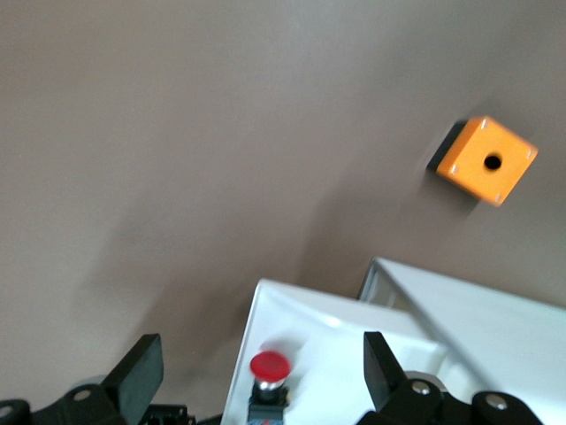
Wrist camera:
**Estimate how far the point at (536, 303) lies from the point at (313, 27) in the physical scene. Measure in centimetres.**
48 cm

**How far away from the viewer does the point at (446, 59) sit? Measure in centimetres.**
42 cm

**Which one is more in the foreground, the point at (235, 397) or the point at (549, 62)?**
The point at (235, 397)

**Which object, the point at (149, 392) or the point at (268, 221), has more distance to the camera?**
The point at (268, 221)

